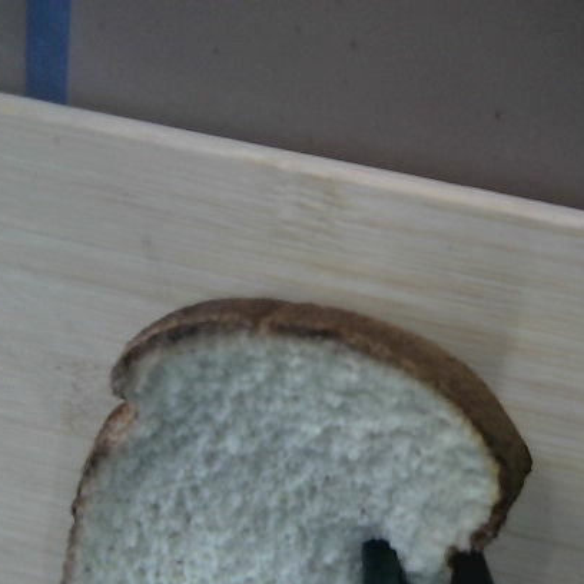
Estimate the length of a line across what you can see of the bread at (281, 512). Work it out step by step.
Real size ≈ 9.0 cm
Edges: (82, 478), (486, 547)
Size in pixels = √((486 - 82)² + (547 - 478)²) = 410 px
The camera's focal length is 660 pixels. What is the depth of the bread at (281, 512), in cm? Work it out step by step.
Distance = focal length · real size / size in pixels = 660 · 9.0 / 410 = 14.5 cm
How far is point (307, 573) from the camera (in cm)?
14.1
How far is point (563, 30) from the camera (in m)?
0.131
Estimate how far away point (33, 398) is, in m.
0.156
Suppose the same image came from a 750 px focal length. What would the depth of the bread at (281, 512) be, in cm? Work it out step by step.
Distance = focal length · real size / size in pixels = 750 · 9.0 / 410 = 16.5 cm
